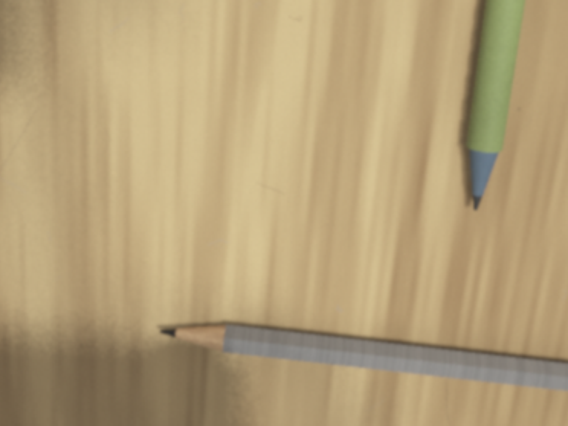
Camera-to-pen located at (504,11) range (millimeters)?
172 mm
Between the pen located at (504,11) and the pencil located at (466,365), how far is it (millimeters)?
81 mm
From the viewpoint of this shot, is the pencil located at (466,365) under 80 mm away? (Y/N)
N
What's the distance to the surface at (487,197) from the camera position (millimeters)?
194 mm
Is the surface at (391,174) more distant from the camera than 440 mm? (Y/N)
N
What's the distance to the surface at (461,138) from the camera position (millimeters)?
190 mm
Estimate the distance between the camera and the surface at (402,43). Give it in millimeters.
183 mm
